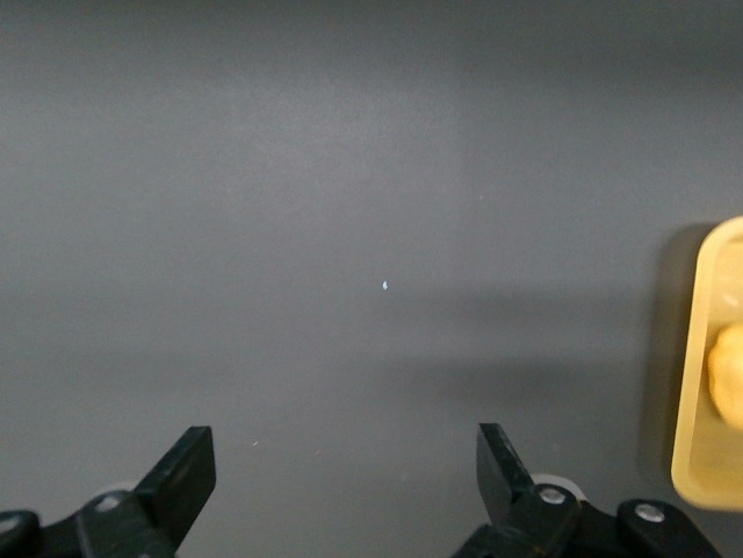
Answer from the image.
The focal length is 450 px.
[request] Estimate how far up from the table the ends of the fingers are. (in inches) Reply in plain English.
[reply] The drop is 10.7 inches.
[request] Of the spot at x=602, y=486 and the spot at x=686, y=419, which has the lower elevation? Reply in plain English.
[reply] It's the spot at x=602, y=486.
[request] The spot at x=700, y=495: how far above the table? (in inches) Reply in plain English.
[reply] It's 1.0 inches up.
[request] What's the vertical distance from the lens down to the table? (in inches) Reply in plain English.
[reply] The camera is at 16.6 inches.
